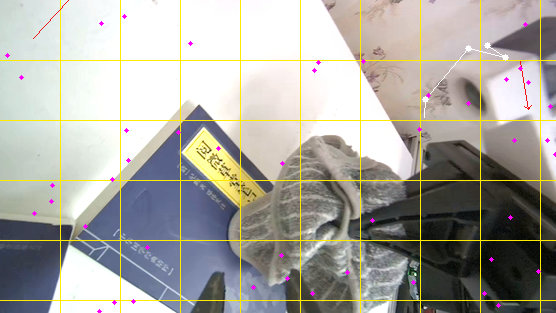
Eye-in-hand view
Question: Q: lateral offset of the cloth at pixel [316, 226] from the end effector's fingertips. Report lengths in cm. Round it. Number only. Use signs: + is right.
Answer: 4

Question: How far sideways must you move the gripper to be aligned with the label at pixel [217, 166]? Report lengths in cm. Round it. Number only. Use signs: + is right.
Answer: -4

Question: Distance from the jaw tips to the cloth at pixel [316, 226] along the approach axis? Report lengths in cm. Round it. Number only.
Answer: 5

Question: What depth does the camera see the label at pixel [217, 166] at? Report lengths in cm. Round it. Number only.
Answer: 21

